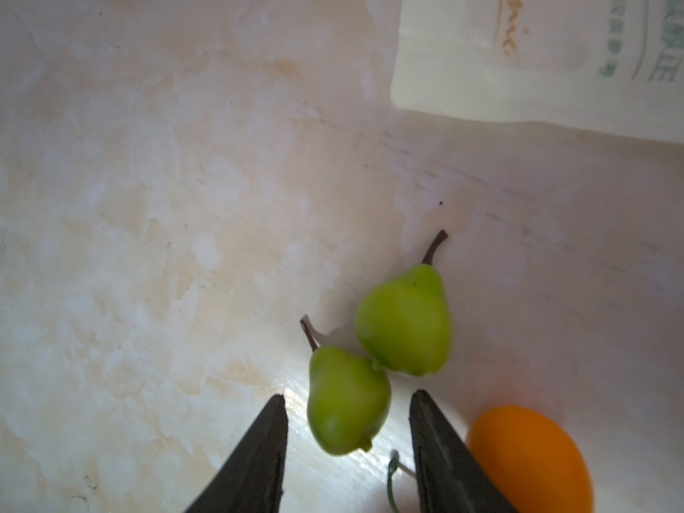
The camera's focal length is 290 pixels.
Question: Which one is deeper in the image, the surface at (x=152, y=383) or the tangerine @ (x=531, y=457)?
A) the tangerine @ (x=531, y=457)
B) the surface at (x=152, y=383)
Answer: B

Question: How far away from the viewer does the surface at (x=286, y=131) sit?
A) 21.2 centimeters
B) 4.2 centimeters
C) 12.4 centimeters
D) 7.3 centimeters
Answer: C

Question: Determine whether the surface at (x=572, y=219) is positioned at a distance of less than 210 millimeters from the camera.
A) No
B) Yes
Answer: B

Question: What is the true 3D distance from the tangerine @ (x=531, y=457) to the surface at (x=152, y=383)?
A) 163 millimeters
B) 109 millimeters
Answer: A

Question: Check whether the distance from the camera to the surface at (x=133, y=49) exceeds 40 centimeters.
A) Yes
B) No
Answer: B

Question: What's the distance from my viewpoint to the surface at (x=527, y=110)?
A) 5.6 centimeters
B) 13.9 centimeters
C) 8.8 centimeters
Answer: C

